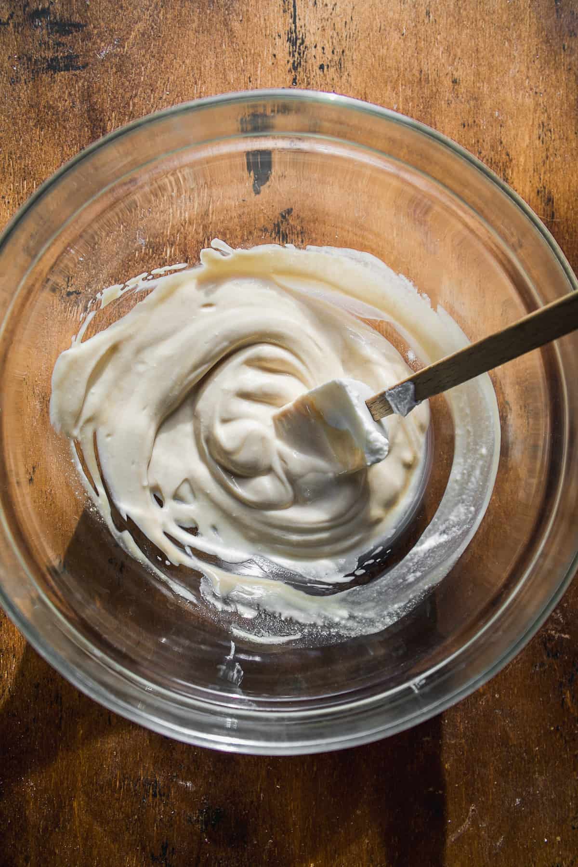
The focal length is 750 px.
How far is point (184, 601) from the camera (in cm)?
30.3
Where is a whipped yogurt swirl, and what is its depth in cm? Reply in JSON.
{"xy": [224, 436], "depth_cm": 30.9}
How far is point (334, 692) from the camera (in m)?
0.285
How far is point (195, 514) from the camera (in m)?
0.314
